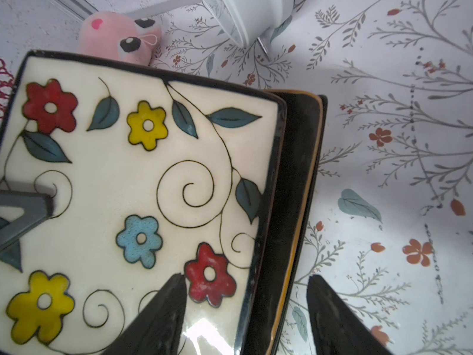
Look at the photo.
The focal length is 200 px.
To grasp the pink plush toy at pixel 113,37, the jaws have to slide left.
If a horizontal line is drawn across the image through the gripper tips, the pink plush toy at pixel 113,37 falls above it.
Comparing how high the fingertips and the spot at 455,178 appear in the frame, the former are lower.
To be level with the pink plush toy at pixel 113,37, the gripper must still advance 25.6 centimeters.
